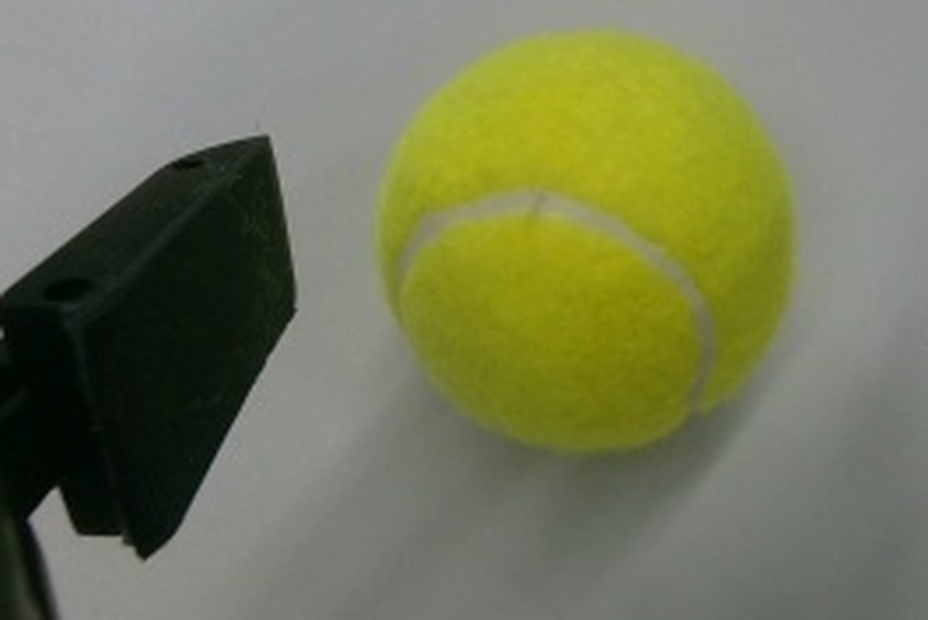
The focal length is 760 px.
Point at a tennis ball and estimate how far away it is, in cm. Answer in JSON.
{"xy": [586, 222], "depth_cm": 9.5}
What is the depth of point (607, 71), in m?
0.104
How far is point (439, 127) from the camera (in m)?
0.107
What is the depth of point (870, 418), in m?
0.147
